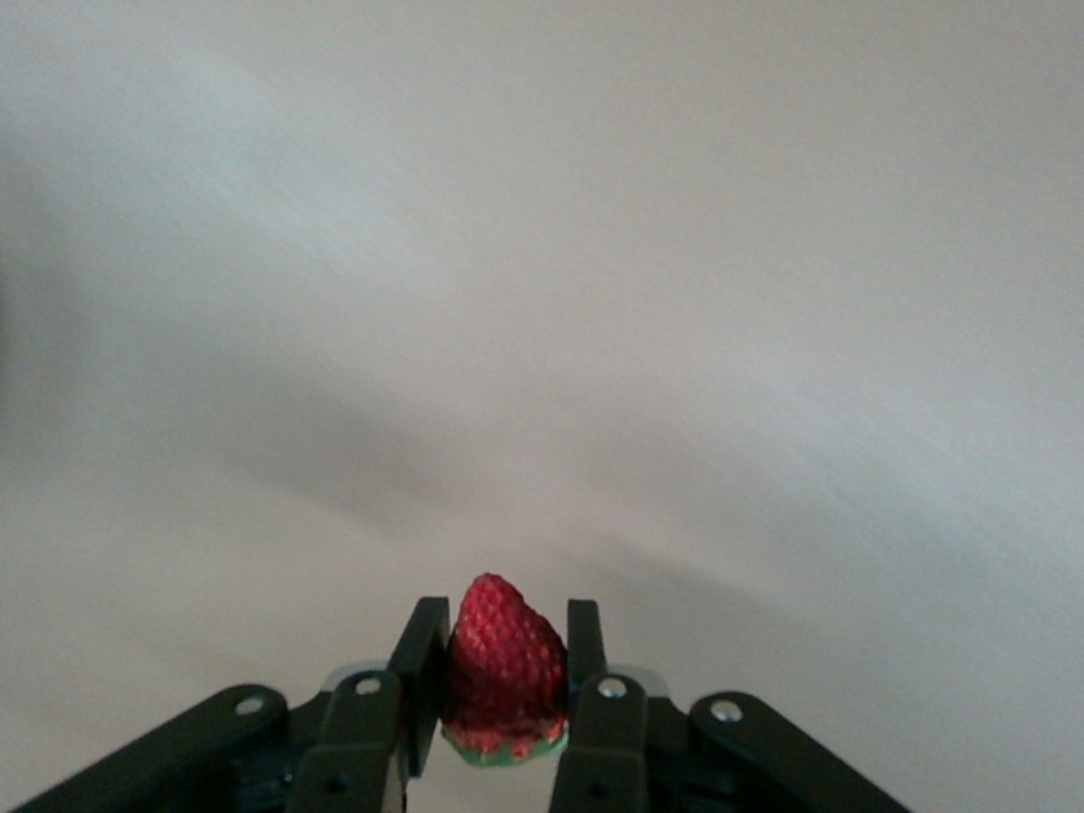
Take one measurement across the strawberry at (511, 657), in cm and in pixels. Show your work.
True size ≈ 3.6 cm
Edge pixels: (500, 765), (518, 590)
Size in pixels = sqrt((518 - 500)^2 + (765 - 590)^2) = 176 px
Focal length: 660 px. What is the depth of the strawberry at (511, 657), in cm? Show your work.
Distance from the camera = focal length * true size / size in pixels = 660 * 3.6 / 176 = 13.5 cm
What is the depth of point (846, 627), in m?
0.253
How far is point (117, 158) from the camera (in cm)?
23.4
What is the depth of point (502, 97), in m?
0.230
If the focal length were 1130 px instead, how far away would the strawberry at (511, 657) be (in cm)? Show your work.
Distance from the camera = focal length * true size / size in pixels = 1130 * 3.6 / 176 = 23.1 cm
